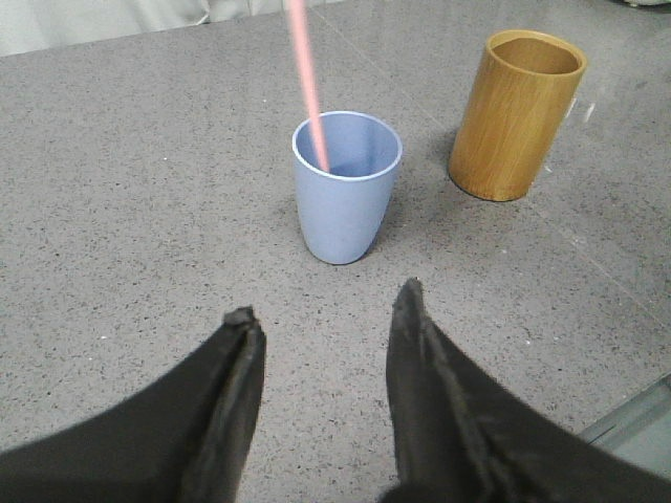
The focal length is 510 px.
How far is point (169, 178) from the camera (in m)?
0.48
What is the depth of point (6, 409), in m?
0.32
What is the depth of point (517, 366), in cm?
36.9
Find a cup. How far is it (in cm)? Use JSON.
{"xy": [343, 201], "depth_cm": 35.2}
